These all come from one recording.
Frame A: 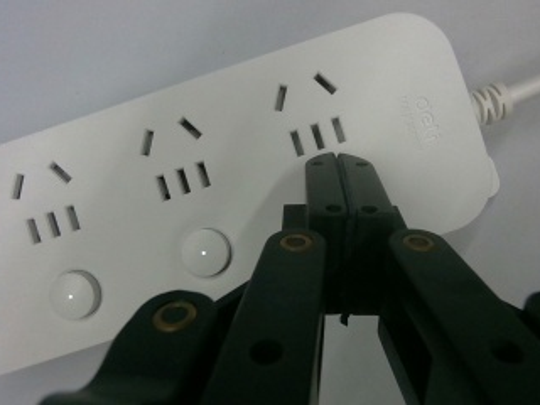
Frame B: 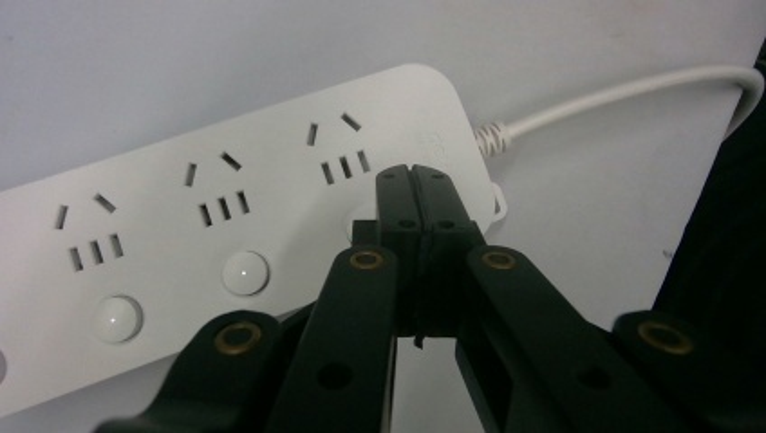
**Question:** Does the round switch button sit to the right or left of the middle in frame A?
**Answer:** Left.

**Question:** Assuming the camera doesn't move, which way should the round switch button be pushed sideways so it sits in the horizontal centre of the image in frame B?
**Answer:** Right.

